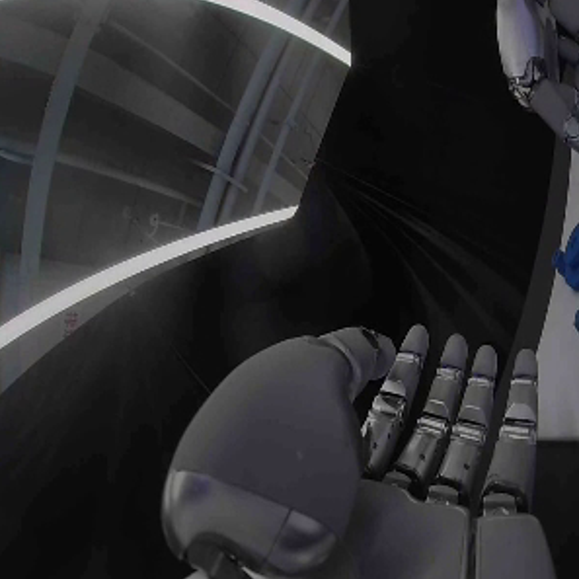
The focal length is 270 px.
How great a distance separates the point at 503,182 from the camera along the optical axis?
0.919m

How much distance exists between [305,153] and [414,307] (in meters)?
2.925

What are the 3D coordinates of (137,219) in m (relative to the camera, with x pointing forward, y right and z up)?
(2.351, -1.456, 0.552)

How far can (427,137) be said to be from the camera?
1.146 meters

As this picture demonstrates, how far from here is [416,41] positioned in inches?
43.83

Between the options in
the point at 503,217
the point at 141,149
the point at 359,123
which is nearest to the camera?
the point at 503,217

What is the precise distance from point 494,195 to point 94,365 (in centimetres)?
158.9

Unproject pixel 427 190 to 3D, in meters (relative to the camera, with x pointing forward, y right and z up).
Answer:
(1.137, 0.644, 0.395)

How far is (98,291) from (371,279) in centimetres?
137.9

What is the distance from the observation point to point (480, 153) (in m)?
0.985

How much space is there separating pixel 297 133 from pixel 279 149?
317mm

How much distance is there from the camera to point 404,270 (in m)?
1.042

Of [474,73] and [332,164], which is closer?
[474,73]

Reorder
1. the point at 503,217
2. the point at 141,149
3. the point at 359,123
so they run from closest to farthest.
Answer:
1. the point at 503,217
2. the point at 359,123
3. the point at 141,149

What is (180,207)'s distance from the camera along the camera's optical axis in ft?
8.282

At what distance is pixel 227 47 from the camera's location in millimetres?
2209

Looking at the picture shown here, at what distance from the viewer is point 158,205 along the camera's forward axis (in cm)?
240.4

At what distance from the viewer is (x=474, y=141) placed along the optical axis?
100.1 cm

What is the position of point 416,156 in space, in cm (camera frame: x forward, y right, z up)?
(118.1, 60.9, 54.4)

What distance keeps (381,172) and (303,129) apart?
7.640ft

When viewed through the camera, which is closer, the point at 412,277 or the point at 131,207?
the point at 412,277

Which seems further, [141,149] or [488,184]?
[141,149]

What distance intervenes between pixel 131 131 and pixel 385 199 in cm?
199.1
